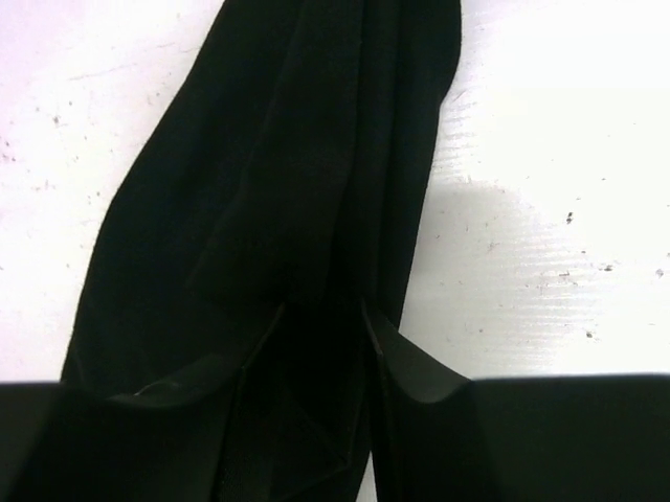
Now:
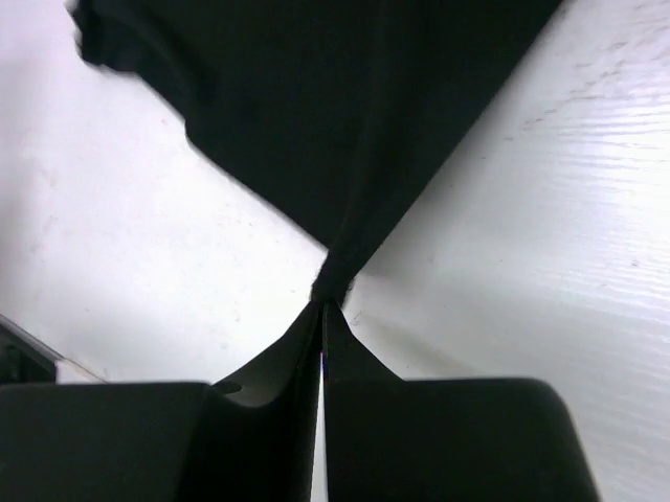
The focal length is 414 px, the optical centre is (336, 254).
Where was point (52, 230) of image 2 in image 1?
out of view
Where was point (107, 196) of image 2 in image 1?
out of view
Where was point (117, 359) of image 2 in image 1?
out of view
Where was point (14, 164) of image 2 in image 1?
out of view
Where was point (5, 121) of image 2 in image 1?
out of view
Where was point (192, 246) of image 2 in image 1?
out of view
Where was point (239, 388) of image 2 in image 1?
on the gripper
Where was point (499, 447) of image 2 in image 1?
on the gripper
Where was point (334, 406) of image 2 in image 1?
on the gripper
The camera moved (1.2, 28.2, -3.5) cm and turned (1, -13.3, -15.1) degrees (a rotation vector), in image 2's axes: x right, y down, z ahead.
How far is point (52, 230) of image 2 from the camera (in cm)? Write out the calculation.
Same point in image 1: out of view, so can't triangulate
Depth ≈ 39.4 cm
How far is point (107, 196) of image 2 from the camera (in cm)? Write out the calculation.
Same point in image 1: out of view, so can't triangulate
Depth ≈ 33.7 cm
